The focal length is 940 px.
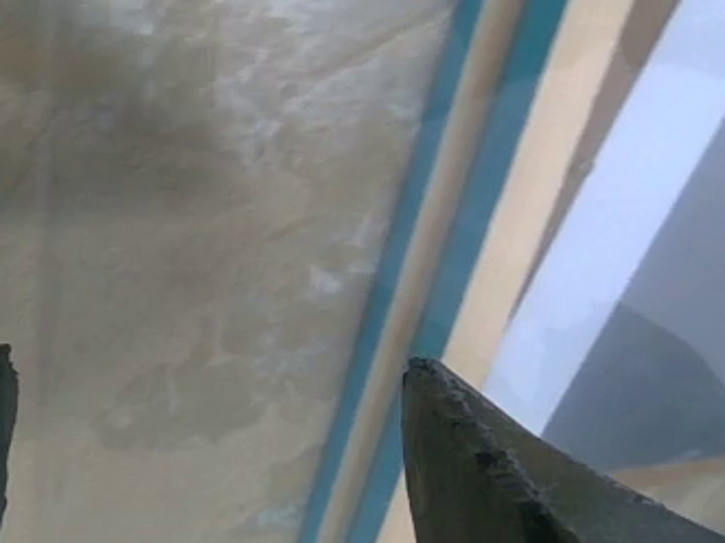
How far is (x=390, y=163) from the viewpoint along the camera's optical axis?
0.18 metres

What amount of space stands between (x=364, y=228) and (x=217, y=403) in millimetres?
47

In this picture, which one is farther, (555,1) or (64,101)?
(555,1)

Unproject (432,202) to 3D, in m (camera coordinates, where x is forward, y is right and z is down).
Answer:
(0.192, 0.013, -0.014)

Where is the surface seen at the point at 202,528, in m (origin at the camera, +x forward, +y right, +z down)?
(0.215, -0.037, 0.058)

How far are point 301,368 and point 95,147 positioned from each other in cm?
7.5

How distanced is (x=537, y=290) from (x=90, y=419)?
0.352ft

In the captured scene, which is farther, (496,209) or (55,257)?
(496,209)

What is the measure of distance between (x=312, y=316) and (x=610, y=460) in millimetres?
144

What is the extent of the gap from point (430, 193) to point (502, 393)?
7.6 centimetres

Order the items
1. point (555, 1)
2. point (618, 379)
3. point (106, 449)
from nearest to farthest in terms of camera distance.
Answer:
1. point (555, 1)
2. point (106, 449)
3. point (618, 379)

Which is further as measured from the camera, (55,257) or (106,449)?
(106,449)

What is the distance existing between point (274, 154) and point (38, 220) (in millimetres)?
42

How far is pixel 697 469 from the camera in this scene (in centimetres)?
34.1

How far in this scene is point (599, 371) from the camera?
264 mm

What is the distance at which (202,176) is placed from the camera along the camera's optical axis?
0.518 ft

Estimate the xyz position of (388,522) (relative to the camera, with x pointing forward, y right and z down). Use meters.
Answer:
(0.229, 0.005, 0.059)

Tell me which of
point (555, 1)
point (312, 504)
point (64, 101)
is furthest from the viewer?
point (312, 504)

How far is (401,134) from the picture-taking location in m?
0.18

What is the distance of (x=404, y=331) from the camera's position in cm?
21.1

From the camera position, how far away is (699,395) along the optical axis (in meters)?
0.31

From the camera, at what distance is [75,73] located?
0.13m

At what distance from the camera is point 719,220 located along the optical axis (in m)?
0.25
